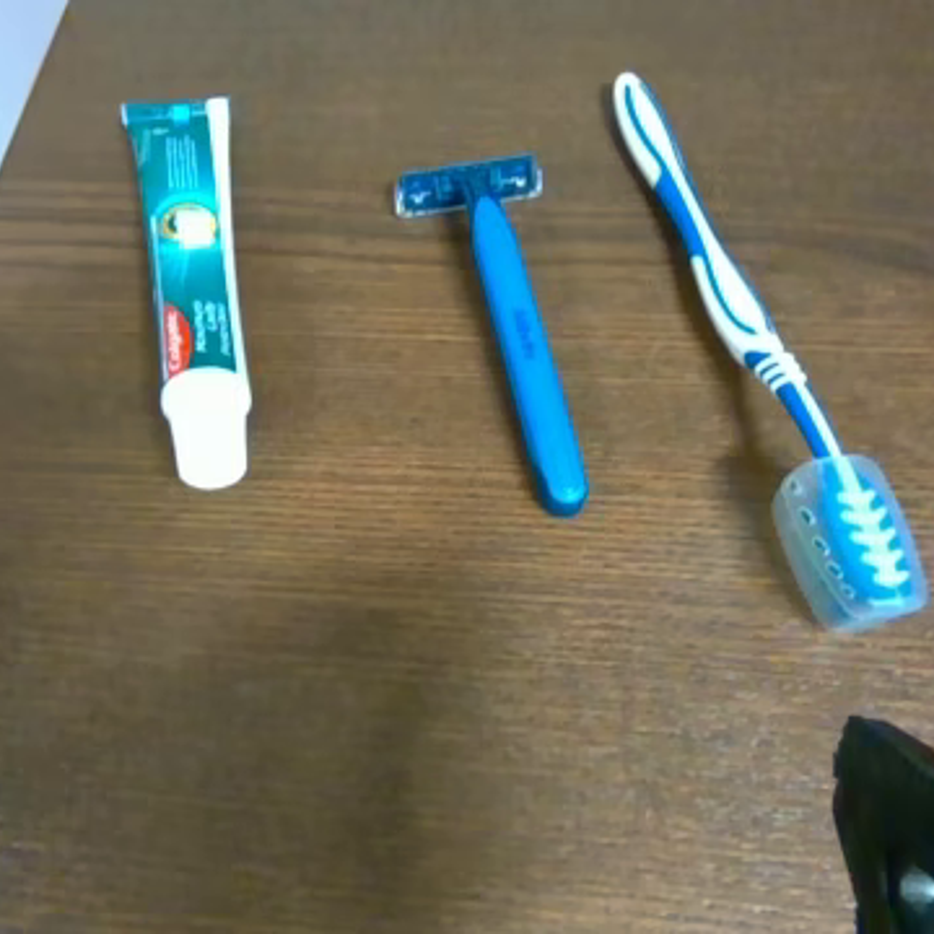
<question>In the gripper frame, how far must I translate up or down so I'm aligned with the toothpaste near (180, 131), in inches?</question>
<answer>Roughly 2.2 inches up.</answer>
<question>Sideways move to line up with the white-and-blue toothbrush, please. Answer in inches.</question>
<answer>Looks like 3.7 inches to the right.</answer>
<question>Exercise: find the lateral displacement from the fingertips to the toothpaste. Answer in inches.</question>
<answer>Probably 2.6 inches to the left.</answer>
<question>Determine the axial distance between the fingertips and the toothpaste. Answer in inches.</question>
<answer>That'd be 8.2 inches.</answer>
